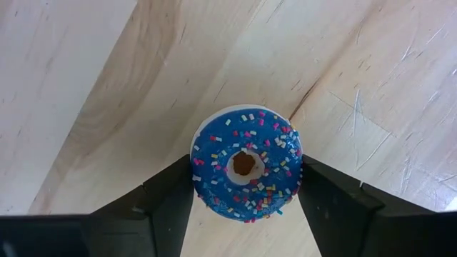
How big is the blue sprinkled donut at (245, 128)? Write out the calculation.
True size ≈ 4.5 cm
Opposite edges: (246, 105), (246, 222)
Size in pixels = 222 − 105 = 117 px
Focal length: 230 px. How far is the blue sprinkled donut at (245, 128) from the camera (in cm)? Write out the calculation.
Distance = focal length × true size ÷ size in pixels = 230 × 4.5 ÷ 117 = 8.8 cm
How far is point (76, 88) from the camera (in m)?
0.10
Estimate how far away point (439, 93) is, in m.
0.11
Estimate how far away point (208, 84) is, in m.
0.10
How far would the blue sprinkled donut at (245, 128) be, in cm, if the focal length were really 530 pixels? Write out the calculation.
Distance = focal length × true size ÷ size in pixels = 530 × 4.5 ÷ 117 = 20.4 cm
